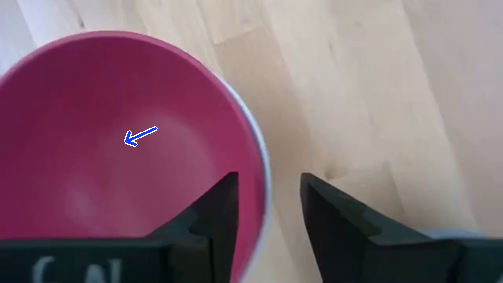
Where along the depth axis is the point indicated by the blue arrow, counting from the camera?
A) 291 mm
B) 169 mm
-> B
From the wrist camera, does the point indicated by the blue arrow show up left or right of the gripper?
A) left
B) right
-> A
